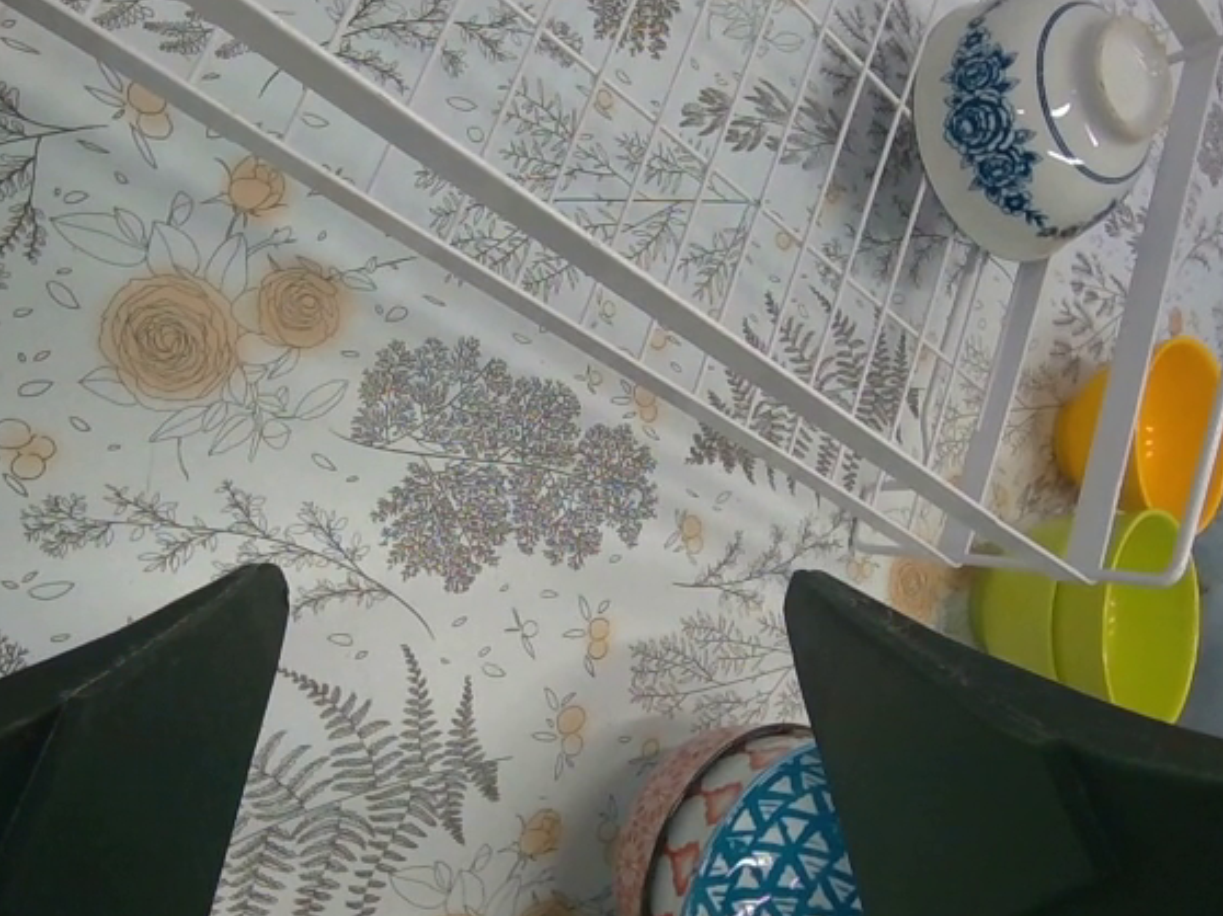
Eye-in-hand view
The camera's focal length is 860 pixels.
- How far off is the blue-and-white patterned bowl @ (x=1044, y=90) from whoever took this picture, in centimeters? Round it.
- That's 33 cm.
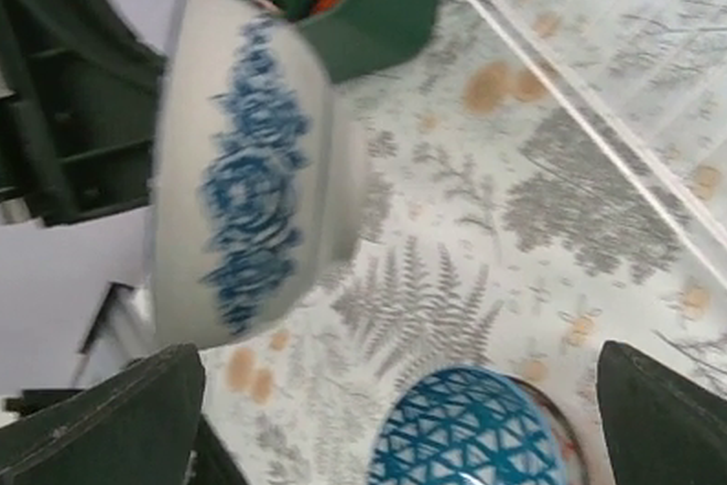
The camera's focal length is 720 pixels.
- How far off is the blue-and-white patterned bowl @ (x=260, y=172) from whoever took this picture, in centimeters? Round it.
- That's 18 cm.
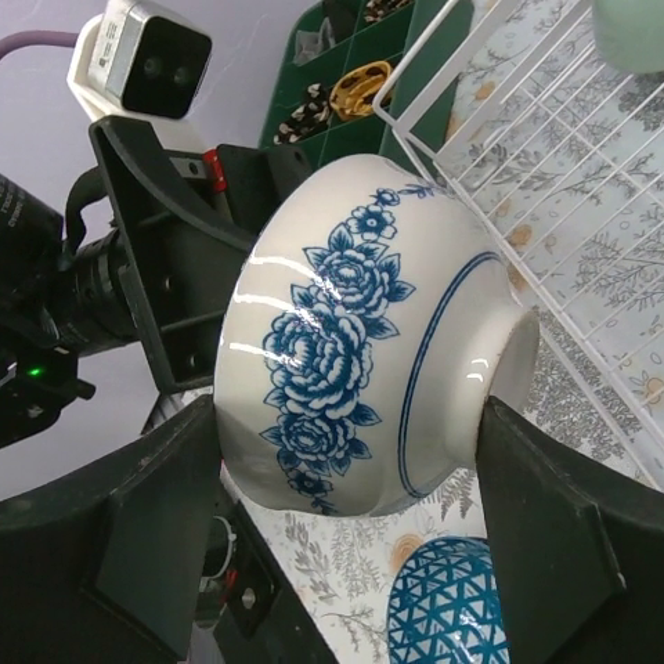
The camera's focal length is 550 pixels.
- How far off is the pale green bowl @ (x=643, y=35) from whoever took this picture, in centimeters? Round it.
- That's 34 cm.
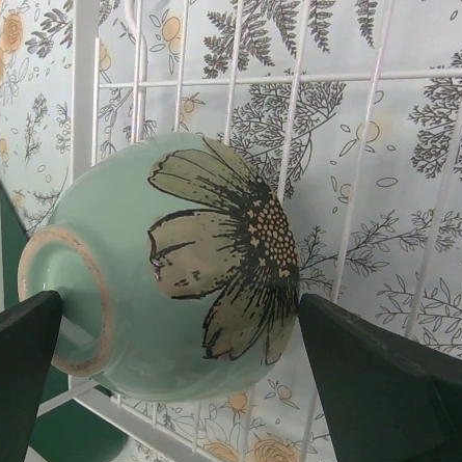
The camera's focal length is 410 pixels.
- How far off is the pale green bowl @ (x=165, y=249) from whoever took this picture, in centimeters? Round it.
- That's 12 cm.
